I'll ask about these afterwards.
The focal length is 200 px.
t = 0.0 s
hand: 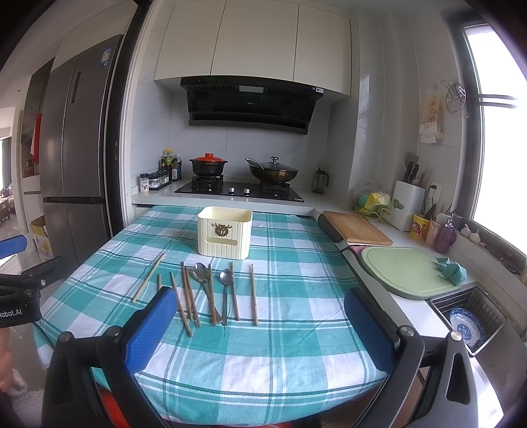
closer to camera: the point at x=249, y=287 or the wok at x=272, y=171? point at x=249, y=287
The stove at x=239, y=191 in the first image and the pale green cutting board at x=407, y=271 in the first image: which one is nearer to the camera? pale green cutting board
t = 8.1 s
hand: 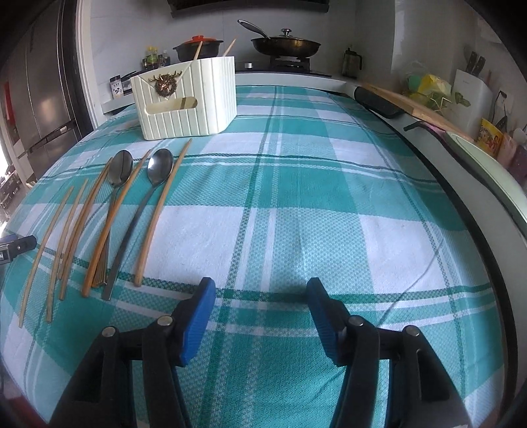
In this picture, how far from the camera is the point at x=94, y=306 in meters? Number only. 0.106
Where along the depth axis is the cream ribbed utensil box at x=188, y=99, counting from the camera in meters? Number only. 0.243
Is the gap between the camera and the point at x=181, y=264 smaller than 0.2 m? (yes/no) Yes
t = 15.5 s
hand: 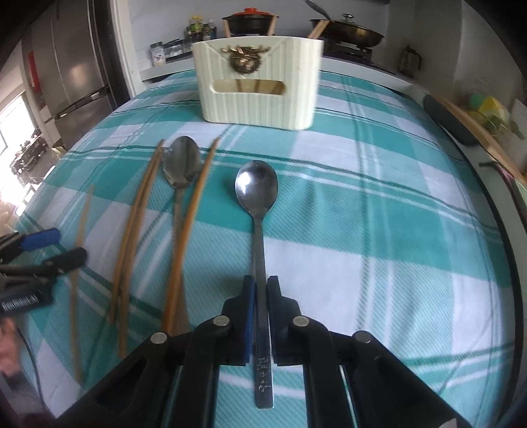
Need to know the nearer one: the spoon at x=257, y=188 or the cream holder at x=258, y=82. spoon
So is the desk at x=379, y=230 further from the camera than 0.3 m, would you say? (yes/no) No
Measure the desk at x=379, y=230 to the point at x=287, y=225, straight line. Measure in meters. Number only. 0.081
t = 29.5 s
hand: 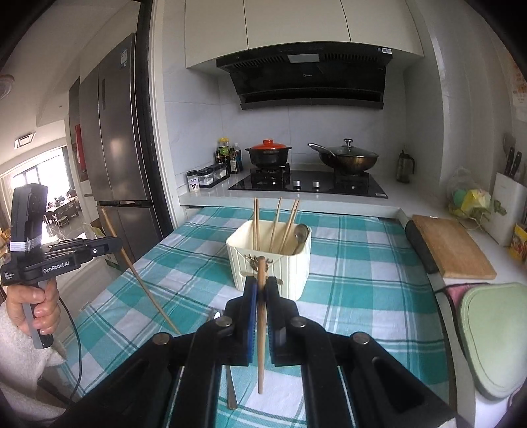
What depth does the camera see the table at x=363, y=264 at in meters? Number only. 0.499
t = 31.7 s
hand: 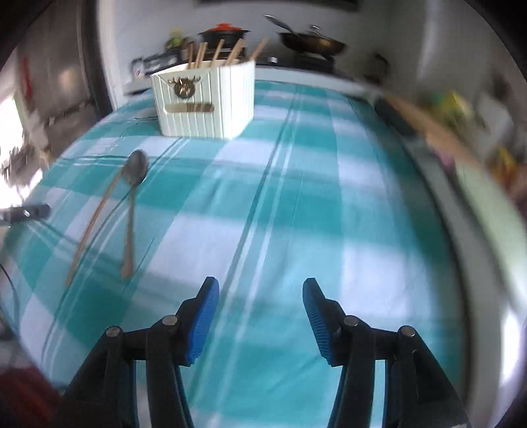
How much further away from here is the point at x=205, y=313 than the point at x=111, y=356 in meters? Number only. 0.041
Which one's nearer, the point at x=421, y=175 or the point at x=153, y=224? point at x=153, y=224
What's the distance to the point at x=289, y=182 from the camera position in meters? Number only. 0.249
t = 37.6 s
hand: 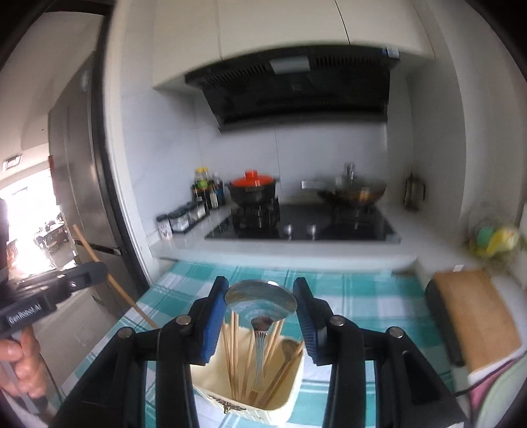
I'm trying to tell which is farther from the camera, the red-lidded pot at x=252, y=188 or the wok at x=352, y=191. red-lidded pot
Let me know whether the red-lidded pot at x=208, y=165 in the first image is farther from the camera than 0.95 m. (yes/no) Yes
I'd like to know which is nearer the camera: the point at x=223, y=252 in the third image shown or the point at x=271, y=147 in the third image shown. point at x=223, y=252 in the third image shown
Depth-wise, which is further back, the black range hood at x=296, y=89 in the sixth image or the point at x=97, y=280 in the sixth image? black range hood at x=296, y=89 in the sixth image
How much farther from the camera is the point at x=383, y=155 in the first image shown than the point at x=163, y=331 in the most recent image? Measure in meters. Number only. 0.927
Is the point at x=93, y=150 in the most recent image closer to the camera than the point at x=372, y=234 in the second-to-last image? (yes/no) No
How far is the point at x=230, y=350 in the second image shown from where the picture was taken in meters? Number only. 0.098
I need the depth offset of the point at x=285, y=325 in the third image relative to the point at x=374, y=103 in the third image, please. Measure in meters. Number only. -0.261
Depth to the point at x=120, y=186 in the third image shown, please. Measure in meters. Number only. 0.193
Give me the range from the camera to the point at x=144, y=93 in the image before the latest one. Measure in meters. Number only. 0.594
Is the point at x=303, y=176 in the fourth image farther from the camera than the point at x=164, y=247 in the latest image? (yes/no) Yes
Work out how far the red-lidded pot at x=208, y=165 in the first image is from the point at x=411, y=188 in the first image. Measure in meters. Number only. 1.172
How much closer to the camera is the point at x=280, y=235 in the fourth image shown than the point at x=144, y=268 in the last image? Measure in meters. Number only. 0.308
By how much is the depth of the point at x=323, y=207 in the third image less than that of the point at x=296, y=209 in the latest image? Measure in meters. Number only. 0.848
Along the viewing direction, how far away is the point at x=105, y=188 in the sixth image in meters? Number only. 0.661
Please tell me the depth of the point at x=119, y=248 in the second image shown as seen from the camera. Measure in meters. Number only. 0.145
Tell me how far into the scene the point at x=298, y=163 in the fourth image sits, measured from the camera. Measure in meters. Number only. 1.294
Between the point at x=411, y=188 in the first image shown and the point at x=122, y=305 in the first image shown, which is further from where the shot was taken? point at x=411, y=188 in the first image shown
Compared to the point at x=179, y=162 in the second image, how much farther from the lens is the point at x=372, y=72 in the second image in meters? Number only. 0.431
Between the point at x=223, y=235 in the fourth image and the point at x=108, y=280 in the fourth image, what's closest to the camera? point at x=223, y=235 in the fourth image
